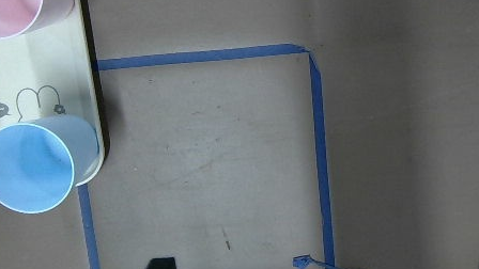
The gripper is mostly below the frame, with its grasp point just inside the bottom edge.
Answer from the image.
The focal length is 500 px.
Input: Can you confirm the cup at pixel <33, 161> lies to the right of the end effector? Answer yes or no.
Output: No
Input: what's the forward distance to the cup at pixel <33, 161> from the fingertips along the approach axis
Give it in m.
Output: 0.296
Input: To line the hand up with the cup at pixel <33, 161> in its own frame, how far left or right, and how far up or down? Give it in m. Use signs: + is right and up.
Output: (-0.258, -0.044)
